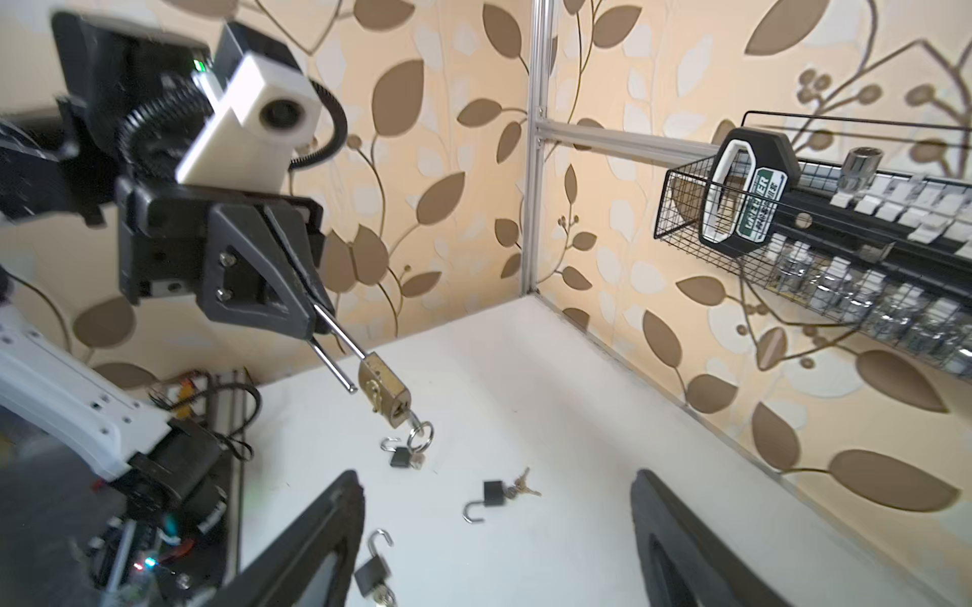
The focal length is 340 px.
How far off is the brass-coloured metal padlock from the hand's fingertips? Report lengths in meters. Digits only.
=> 0.073
